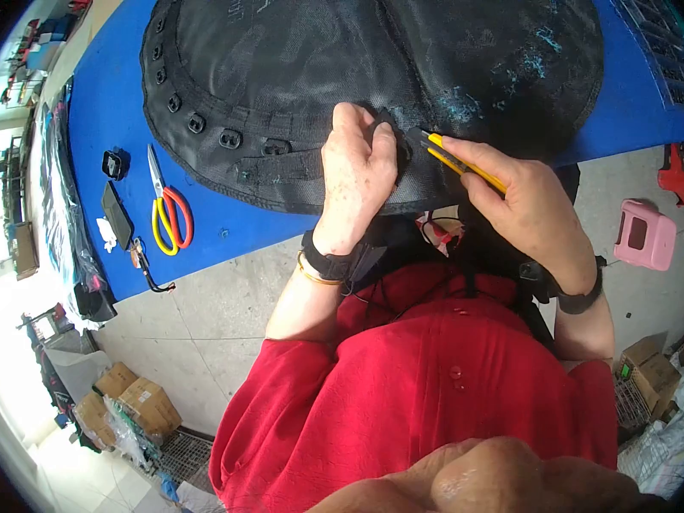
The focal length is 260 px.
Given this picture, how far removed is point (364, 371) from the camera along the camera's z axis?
0.206 m

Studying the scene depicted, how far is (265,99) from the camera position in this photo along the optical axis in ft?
0.974

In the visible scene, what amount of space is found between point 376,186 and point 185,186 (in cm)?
32.2

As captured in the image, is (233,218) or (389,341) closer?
(389,341)

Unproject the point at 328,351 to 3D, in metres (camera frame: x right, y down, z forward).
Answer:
(-0.017, 0.117, 0.310)

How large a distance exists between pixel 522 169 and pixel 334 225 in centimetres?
18.3

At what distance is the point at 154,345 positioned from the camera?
176.1cm

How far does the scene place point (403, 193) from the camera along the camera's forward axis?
0.966 ft

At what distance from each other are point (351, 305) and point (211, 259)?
0.812 feet

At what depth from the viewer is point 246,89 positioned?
0.297 meters

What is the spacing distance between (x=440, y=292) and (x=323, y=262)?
0.190 meters

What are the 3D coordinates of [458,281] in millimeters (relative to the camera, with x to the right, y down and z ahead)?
(177, 39, 373)

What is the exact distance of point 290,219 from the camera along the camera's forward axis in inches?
13.39

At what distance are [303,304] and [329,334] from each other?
0.177 feet

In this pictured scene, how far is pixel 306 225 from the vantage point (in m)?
0.339

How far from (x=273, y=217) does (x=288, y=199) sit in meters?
0.036

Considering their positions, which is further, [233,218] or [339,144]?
[233,218]

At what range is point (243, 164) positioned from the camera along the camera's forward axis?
1.070 ft

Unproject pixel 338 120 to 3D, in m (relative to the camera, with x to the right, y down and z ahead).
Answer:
(-0.004, -0.134, 0.234)

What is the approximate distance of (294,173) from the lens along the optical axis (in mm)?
311
